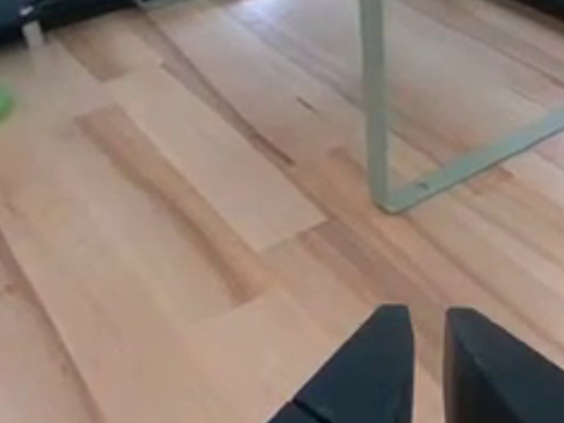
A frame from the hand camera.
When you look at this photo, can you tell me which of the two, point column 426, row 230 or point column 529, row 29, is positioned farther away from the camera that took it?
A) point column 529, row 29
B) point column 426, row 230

A

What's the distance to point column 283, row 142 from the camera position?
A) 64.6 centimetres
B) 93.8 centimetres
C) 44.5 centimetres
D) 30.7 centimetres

C

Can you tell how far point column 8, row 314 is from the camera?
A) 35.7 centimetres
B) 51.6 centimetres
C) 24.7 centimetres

A

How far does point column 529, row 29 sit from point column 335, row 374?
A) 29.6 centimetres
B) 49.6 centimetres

B

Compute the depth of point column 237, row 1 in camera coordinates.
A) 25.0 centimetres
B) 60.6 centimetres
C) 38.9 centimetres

B

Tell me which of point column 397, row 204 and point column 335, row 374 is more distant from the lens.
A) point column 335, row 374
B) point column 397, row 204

B

